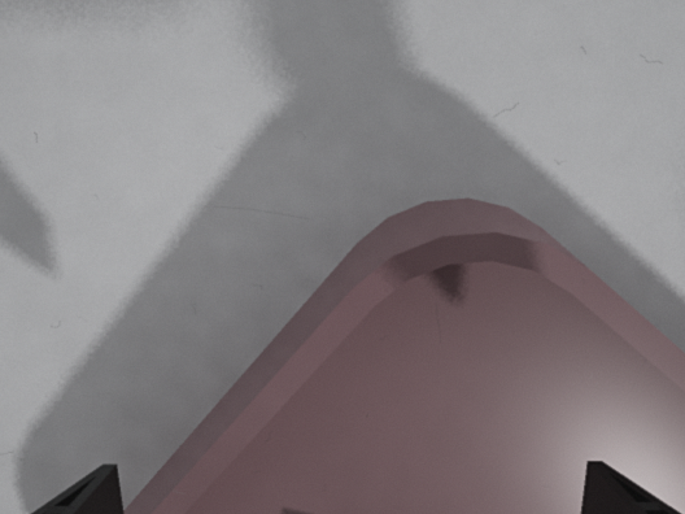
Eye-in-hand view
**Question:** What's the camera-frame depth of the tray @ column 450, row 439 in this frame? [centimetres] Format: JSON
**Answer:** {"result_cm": 15.1}

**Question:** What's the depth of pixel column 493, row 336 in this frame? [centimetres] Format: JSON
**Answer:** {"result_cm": 14.2}

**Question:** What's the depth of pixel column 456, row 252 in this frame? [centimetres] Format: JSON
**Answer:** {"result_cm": 10.7}

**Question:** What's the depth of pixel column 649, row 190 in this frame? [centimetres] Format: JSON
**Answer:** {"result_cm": 13.3}

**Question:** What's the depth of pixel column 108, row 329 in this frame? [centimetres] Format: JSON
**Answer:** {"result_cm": 15.0}

